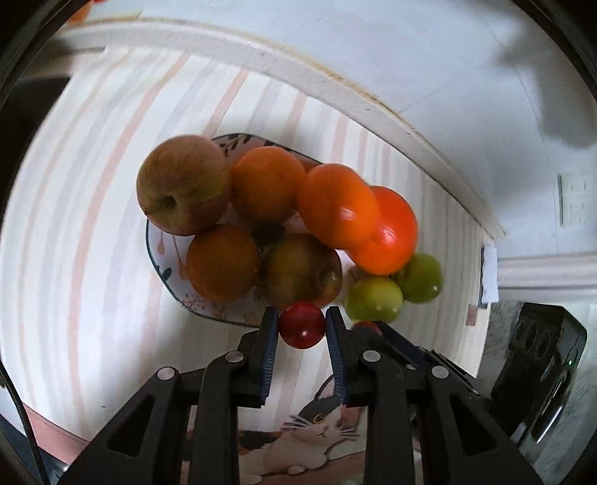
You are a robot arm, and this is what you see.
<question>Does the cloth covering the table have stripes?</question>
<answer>Yes, the cloth has stripes.</answer>
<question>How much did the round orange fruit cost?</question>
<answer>The photo can't show what the fruit cost, so I can't tell.</answer>
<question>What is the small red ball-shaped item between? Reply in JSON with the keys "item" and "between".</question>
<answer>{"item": "small red ball-shaped item", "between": "the two black gripper fingers"}</answer>
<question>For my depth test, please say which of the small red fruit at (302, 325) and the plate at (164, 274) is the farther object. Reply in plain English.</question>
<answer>The plate is further away.</answer>
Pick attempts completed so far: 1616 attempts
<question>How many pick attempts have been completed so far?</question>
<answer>1616 attempts</answer>
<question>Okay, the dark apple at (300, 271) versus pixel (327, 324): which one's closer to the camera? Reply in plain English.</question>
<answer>Closer: pixel (327, 324)</answer>
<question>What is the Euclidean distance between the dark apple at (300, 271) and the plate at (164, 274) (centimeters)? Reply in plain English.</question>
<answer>Estimated: 9.8 cm.</answer>
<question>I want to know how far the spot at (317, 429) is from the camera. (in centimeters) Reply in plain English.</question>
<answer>It's about 21.8 cm away.</answer>
